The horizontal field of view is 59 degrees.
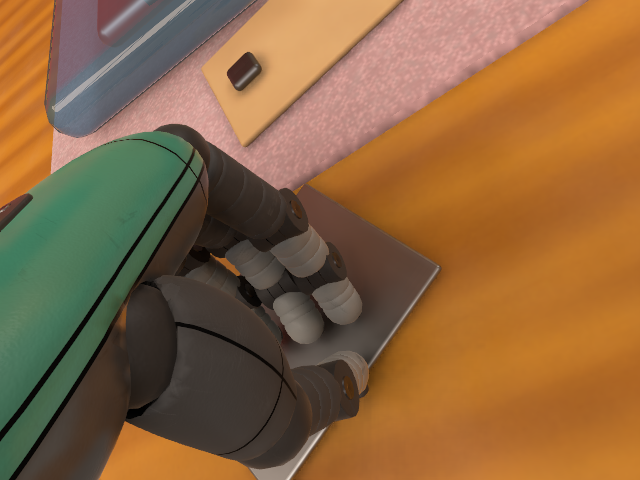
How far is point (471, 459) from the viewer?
0.545 feet

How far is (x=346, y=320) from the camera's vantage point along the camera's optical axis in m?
0.195

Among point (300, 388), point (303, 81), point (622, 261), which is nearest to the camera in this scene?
point (300, 388)

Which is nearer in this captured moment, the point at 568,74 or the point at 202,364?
the point at 202,364

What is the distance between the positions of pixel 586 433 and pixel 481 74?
5.33 inches

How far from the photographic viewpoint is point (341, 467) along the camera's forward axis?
188 millimetres

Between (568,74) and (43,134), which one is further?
(43,134)

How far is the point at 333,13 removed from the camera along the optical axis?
0.902ft

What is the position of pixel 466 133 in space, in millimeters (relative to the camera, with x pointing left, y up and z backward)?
(-55, 40, -213)

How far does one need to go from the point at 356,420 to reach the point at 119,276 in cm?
12.1

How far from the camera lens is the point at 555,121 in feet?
0.638

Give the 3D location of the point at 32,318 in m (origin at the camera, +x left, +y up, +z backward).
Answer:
(0.040, -0.011, -0.079)

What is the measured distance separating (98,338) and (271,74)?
222 mm

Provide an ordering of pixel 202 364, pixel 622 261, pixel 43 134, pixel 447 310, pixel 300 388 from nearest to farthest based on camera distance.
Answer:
pixel 202 364 < pixel 300 388 < pixel 622 261 < pixel 447 310 < pixel 43 134

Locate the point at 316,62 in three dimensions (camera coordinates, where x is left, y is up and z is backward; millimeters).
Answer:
(2, 84, -267)

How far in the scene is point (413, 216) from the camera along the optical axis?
8.33 inches

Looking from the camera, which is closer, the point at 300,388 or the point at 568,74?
the point at 300,388

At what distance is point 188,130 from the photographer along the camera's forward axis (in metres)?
0.140

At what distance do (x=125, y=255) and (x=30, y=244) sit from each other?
1.5cm

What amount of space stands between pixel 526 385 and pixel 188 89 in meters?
0.250

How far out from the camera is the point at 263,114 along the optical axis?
0.899ft

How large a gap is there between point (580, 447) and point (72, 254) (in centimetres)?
13.7

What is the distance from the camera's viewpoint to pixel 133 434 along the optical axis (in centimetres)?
24.8
